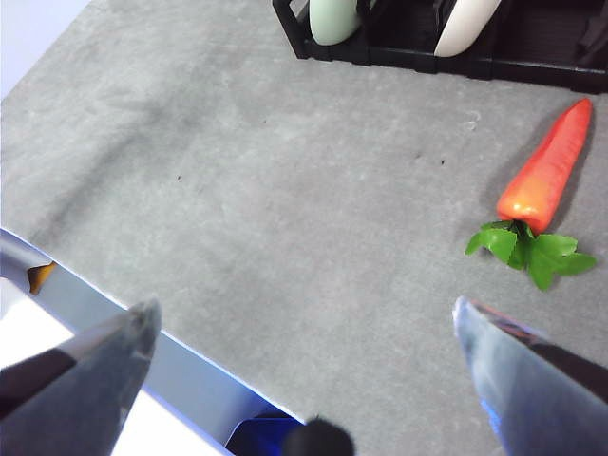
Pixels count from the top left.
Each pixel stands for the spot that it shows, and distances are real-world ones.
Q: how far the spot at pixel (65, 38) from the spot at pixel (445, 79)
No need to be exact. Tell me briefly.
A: Around 68cm.
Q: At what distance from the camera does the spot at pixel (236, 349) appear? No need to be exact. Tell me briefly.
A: The depth is 38cm.
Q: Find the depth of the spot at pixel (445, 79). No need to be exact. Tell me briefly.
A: 43cm, roughly.
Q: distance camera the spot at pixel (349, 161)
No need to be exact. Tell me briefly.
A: The camera is 43cm from the spot at pixel (349, 161).
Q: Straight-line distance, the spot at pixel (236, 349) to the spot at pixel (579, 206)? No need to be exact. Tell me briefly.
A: Best guess: 30cm.
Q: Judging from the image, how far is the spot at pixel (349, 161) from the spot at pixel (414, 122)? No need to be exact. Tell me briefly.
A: Estimated: 7cm.
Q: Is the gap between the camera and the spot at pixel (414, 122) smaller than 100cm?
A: yep
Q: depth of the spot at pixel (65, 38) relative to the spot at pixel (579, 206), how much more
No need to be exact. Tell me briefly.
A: My estimate is 43cm.
